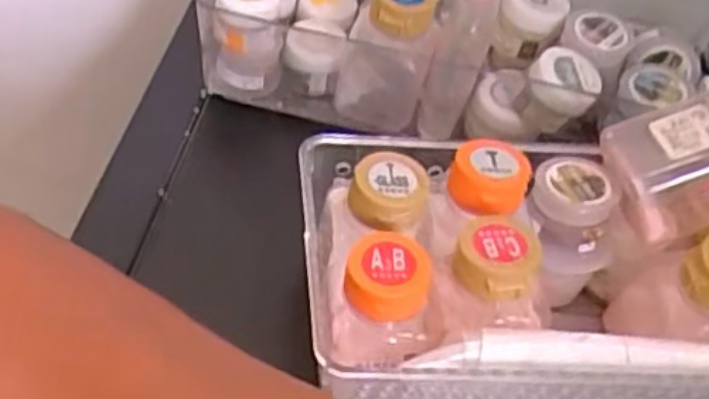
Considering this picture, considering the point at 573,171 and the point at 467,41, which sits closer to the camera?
the point at 573,171

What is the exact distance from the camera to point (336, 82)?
1.427ft

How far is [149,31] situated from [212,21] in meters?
0.265

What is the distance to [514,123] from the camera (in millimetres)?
419

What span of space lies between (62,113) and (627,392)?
1.963ft

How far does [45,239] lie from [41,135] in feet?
1.753

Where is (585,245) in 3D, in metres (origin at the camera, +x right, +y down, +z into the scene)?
(0.090, 0.019, 0.360)

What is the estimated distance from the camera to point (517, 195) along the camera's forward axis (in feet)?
1.118

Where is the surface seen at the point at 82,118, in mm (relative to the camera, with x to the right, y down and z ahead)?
(-254, -77, 772)

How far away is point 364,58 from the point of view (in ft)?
1.383

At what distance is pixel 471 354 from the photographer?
12.04 inches

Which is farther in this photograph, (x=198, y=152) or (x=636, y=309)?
(x=198, y=152)

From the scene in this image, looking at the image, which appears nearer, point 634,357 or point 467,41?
point 634,357

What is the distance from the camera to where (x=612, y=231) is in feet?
1.223

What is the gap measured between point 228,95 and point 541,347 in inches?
8.59

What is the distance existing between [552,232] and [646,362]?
6.7 centimetres

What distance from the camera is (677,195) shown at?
0.357 meters

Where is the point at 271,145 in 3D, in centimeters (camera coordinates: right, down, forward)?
(-4.6, -3.0, 46.6)

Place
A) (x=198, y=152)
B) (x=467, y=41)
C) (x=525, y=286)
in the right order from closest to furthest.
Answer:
(x=525, y=286) → (x=467, y=41) → (x=198, y=152)

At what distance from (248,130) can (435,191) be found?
135 mm

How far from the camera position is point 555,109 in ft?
1.332

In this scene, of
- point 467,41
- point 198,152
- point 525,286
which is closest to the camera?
point 525,286

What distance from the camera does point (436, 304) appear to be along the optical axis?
32.1 cm
